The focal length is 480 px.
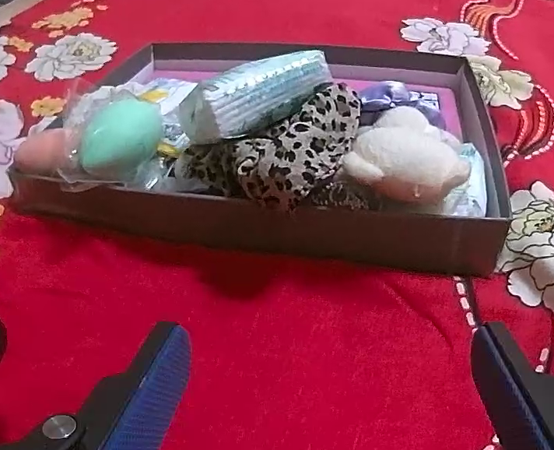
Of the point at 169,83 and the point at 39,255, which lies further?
the point at 169,83

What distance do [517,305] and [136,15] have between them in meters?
0.540

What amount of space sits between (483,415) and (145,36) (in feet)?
1.632

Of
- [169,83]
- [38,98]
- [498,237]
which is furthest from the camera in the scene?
[38,98]

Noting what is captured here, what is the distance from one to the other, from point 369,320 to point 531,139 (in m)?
0.214

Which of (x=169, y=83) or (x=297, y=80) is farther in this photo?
(x=169, y=83)

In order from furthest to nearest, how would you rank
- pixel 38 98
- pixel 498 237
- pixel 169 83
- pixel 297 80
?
pixel 38 98 > pixel 169 83 > pixel 297 80 > pixel 498 237

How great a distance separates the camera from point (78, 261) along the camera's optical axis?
0.261 metres

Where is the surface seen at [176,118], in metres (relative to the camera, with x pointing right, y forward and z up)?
(-0.069, 0.314, 0.070)

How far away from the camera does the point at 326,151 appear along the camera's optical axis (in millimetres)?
226

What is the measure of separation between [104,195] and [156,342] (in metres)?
0.172

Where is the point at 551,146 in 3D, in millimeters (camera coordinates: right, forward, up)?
(214, 329, 60)

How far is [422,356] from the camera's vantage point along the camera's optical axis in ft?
0.698

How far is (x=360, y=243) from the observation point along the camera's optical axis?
0.791 feet

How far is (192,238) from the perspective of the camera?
0.266 meters

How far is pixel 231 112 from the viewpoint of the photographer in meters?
0.235

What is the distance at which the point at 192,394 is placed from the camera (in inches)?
8.02

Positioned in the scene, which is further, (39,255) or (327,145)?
(39,255)

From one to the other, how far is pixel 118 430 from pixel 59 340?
6.59 inches

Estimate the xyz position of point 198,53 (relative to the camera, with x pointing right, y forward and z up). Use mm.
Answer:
(-78, 433, 161)

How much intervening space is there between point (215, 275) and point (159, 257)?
36 millimetres

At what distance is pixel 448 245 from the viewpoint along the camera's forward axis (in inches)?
9.11

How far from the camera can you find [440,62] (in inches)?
15.27
